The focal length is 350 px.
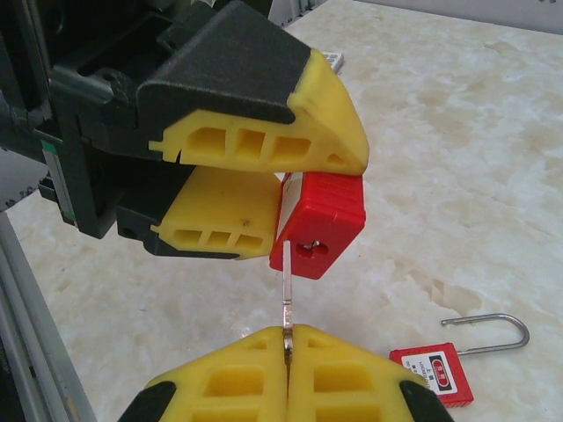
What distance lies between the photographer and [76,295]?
370mm

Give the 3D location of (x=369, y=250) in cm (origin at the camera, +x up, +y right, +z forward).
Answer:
(-3.4, 8.3, 32.9)

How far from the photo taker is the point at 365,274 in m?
0.314

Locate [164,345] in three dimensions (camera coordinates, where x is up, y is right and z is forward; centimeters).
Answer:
(-11.9, -10.6, 31.2)

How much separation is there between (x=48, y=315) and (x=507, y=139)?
0.530 m

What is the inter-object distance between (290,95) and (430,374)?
22.6 cm

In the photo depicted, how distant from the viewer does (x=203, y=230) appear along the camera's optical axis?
0.424 ft

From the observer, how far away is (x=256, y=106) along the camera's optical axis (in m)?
0.086

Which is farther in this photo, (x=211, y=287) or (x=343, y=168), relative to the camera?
(x=211, y=287)

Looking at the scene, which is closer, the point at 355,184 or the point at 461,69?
the point at 355,184

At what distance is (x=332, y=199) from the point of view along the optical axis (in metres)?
0.103

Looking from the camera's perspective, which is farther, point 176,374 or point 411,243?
point 411,243

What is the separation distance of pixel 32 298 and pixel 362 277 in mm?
365

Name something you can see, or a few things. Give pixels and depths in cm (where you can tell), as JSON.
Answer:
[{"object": "keyhole", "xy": [308, 251], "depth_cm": 12.0}, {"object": "padlock", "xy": [321, 221], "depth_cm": 10.3}, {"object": "key", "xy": [288, 303]}]

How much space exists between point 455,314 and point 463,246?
66mm

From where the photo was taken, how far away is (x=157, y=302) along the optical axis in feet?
1.123

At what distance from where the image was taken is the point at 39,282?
0.393 m

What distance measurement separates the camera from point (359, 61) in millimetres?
536
